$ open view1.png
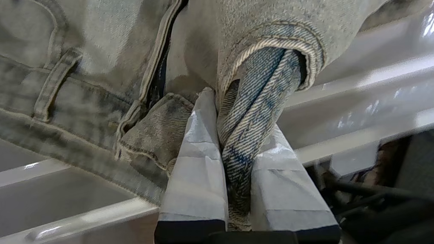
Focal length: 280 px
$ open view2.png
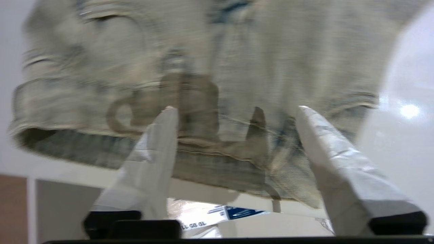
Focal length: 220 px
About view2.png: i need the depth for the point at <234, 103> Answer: The point at <234, 103> sits 7.6 inches from the camera.
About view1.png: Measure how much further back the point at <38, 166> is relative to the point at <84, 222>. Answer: Seen from the camera, the point at <38, 166> lies further off than the point at <84, 222> by about 1.2 inches.
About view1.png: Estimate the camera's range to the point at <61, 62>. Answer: The picture puts the point at <61, 62> at a depth of 7.7 inches.
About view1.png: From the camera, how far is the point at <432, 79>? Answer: From the look of it, the point at <432, 79> is 10.8 inches from the camera.
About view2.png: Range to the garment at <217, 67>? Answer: The garment at <217, 67> lies at roughly 7.4 inches from the camera.
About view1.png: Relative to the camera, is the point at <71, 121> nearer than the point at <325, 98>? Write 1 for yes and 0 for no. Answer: 1
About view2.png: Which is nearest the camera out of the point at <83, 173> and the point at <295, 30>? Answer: Between the point at <83, 173> and the point at <295, 30>, the one that comes first in depth is the point at <295, 30>.
